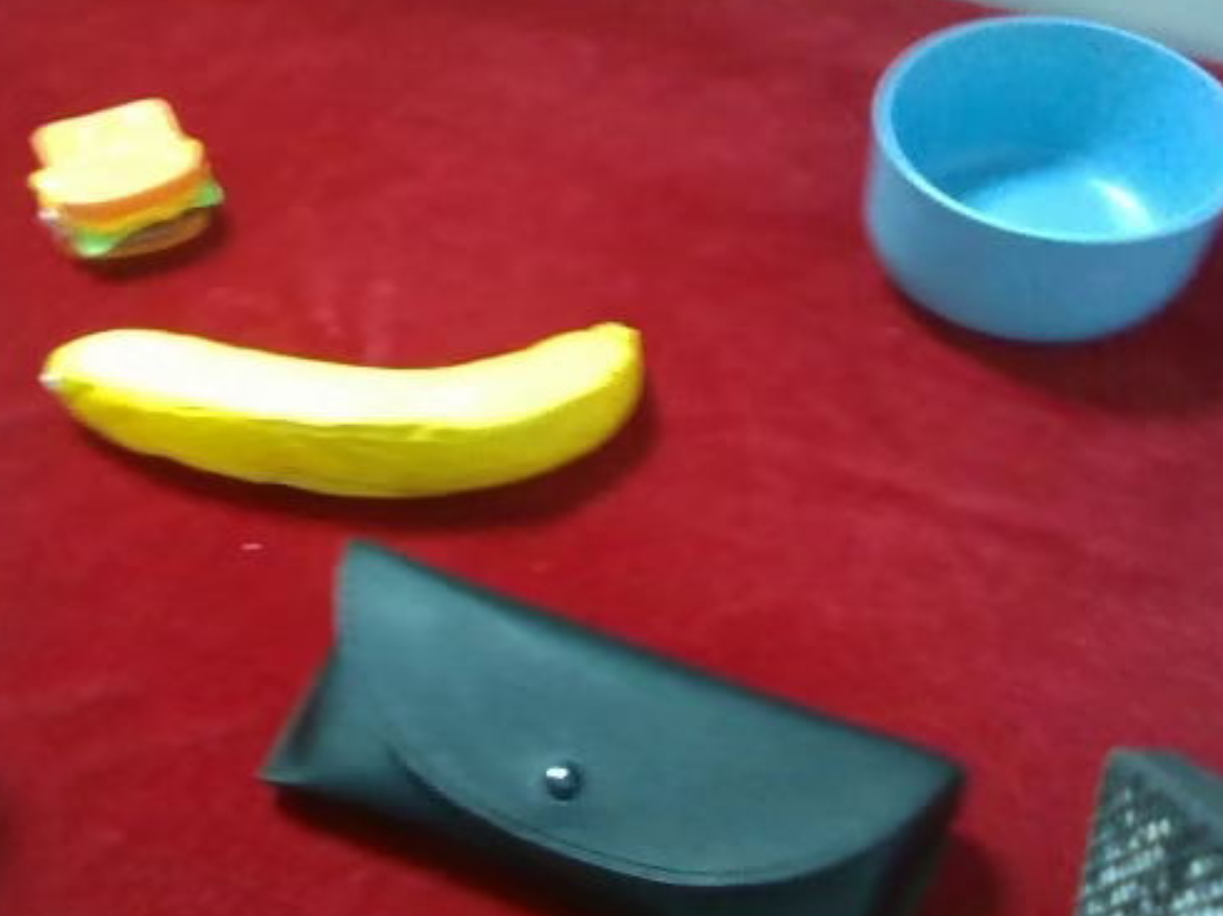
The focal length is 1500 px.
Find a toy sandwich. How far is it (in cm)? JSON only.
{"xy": [123, 185], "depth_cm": 52.6}
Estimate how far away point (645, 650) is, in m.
0.393
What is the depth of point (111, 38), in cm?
63.2
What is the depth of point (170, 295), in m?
0.533
